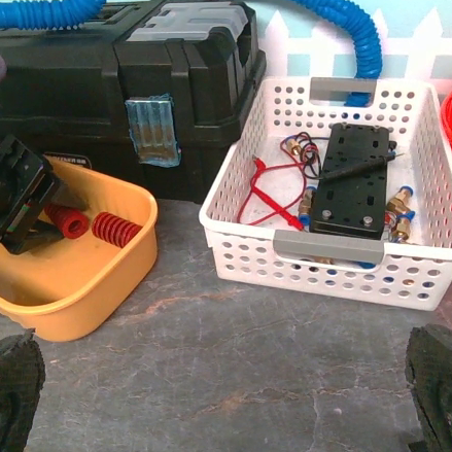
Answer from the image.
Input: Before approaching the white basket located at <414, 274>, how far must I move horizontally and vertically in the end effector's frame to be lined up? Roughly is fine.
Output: right 15 cm, down 10 cm
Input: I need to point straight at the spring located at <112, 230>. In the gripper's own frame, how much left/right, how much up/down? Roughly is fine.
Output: left 11 cm, down 13 cm
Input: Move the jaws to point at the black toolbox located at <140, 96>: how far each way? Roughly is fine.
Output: left 7 cm, up 0 cm
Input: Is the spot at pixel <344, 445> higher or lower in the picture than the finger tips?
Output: lower
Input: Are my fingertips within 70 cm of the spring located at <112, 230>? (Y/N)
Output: Y
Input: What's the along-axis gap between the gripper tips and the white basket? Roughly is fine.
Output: ~18 cm
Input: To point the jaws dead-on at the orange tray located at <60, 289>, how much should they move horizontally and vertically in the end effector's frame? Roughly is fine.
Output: left 15 cm, down 17 cm
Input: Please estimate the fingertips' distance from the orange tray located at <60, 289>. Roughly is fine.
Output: ~33 cm
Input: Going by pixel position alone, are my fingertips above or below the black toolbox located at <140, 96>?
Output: below
